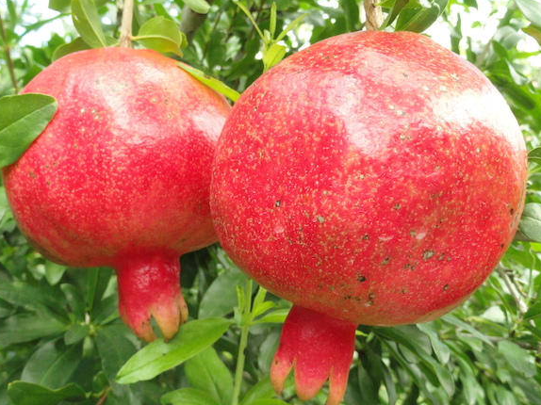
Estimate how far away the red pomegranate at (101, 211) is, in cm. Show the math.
Edges: (143, 48), (143, 340)
True span ≈ 8.9 cm
Span in pixels = 340 - 48 = 292 px
Focal length ≈ 440 px
Distance from the camera = focal length * true span / span in pixels = 440 * 8.9 / 292 = 13.4 cm
